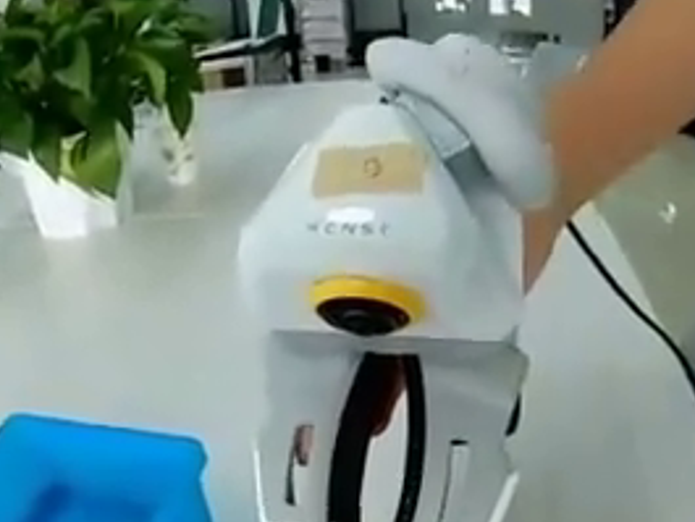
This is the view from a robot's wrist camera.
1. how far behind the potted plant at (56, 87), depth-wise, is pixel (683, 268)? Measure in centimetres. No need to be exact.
Just about 181 cm.
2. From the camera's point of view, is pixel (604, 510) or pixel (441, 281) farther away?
My answer is pixel (604, 510).
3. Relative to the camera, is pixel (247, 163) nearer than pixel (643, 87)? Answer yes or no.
no
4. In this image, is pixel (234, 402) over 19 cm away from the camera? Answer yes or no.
yes
